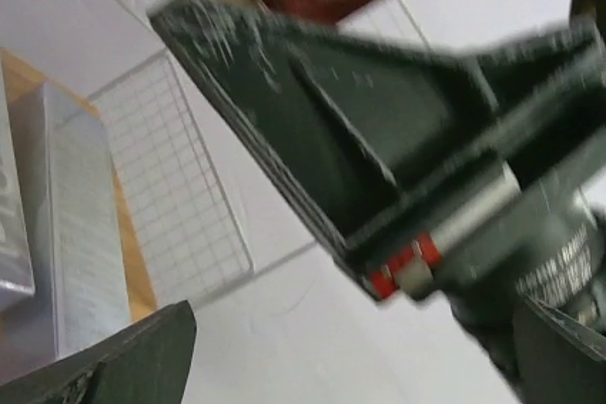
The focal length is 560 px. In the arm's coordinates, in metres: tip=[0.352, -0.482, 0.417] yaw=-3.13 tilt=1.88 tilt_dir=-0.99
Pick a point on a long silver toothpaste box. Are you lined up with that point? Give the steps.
Long silver toothpaste box: pixel (80, 306)
Where the gripper would land, going straight down: (353, 314)
Gap right in the picture ≈ -0.037 m
Gap up in the picture ≈ 0.072 m
Picture right, in the arm's axes = (cos(yaw), sin(yaw)) = (cos(-3.13), sin(-3.13)) = (-1.000, -0.012)
Picture up, in the arm's axes = (-sin(yaw), cos(yaw)) = (0.012, -1.000)
Move = gap right × picture right + gap up × picture up = -0.037 × (-1.000, -0.012) + 0.072 × (0.012, -1.000) = (0.038, -0.072) m
New position = tip + move = (0.352, -0.482) + (0.038, -0.072) = (0.390, -0.554) m
Length of the move = √(0.038² + (-0.072)²) = 0.081 m
Lined up (within 0.02 m)? 0.081 ≥ 0.02, so no
